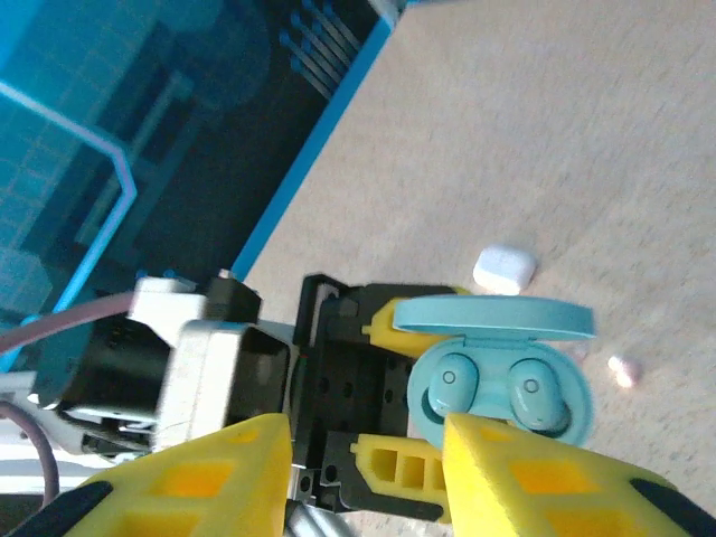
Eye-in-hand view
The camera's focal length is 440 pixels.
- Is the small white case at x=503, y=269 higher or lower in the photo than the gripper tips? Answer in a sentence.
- In the photo, the small white case at x=503, y=269 appears higher than the gripper tips.
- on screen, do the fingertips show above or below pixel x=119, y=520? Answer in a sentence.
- In the frame, the fingertips are above pixel x=119, y=520.
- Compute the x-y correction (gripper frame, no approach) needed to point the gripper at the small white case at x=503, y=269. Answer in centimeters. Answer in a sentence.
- To line the gripper up with the small white case at x=503, y=269 in its own frame, it should move 14.2cm to the right and 11.9cm down.
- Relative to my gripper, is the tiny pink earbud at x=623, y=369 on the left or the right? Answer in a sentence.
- To grasp the tiny pink earbud at x=623, y=369, the jaws have to slide right.
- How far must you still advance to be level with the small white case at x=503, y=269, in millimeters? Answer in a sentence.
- The along-axis distance from the fingertips to the small white case at x=503, y=269 works out to 330mm.
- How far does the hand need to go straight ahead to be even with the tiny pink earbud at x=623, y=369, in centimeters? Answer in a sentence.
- For the fingertips to be even with the tiny pink earbud at x=623, y=369, the arm must advance 21.1cm.
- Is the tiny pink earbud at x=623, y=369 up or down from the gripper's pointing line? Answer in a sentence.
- In gripper coordinates, pointing straight at the tiny pink earbud at x=623, y=369 requires the gripper to move down.
